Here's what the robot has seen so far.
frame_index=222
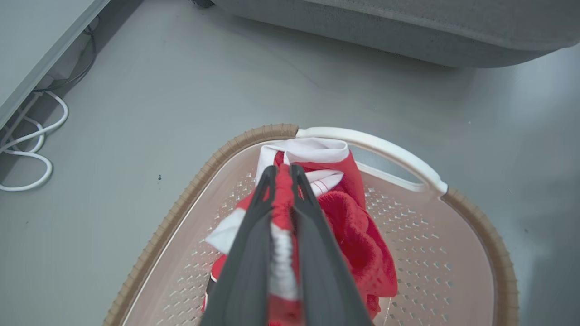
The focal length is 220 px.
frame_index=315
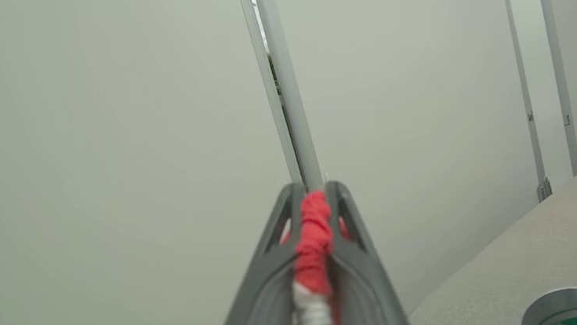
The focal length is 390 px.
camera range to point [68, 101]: 22.8 inches
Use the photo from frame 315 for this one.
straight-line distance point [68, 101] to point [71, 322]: 12.5 inches
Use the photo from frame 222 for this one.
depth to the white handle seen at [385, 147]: 5.7 inches
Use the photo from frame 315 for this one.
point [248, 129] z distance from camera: 29.1 inches
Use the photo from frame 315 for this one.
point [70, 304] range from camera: 22.3 inches
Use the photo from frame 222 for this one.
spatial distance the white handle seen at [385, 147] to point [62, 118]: 23.1 inches
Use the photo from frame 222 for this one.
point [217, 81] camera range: 16.6 inches
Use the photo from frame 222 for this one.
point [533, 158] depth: 12.0 inches
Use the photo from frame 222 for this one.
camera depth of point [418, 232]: 7.5 inches
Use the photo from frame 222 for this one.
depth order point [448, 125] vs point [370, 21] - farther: point [448, 125]
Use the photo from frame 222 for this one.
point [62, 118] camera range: 16.4 inches
